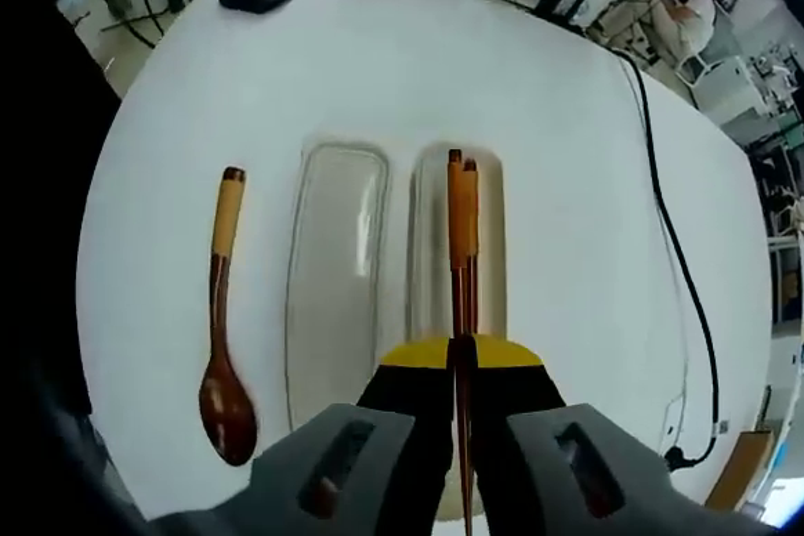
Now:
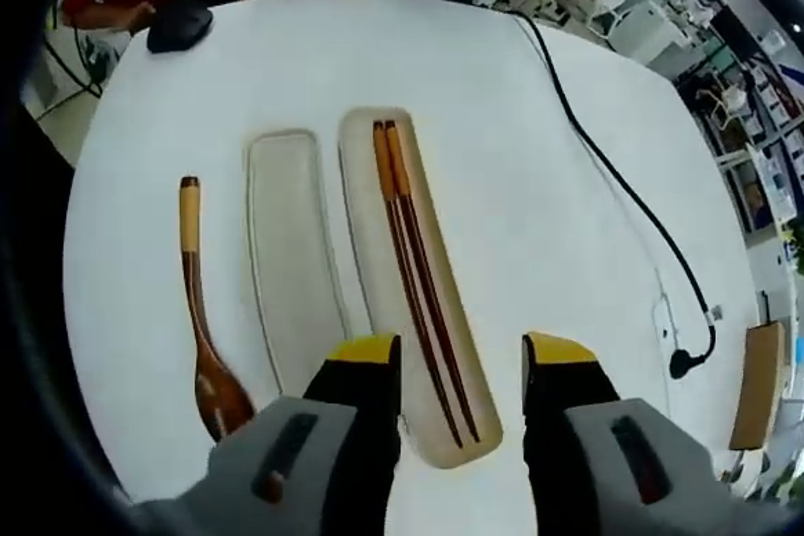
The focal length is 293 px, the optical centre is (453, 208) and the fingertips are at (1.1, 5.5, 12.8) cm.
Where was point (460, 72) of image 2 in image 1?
[557, 115]
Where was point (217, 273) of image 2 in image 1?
[246, 287]
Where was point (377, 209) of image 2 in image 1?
[441, 265]
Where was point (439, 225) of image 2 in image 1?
[507, 301]
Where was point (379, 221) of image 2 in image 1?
[439, 280]
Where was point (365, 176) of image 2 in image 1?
[434, 223]
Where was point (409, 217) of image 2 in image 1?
[470, 281]
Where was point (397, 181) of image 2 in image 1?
[465, 235]
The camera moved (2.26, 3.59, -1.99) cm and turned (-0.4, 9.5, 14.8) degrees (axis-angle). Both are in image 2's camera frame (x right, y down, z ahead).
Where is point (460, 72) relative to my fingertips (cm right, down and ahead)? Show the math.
In image 1: (557, 115)
Lens distortion: too large to triangulate
Estimated depth ≈ 27.6 cm
Right of the camera ≈ 0.7 cm
Down from the camera ≈ -13.8 cm
Offset = (right, down, depth) − fingertips = (0.7, -13.8, 27.6) − (1.1, 5.5, 12.8) = (-0.4, -19.3, 14.8) cm
If I closed now, would that point be between the fingertips? no
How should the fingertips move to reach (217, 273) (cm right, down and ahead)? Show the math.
In image 1: (246, 287)
Lens distortion: too large to triangulate
Estimated depth ≈ 13.4 cm
Right of the camera ≈ -14.6 cm
Down from the camera ≈ 4.0 cm
Offset = (right, down, depth) − fingertips = (-14.6, 4.0, 13.4) − (1.1, 5.5, 12.8) = (-15.7, -1.5, 0.6) cm
If I closed now, would that point be between the fingertips? no
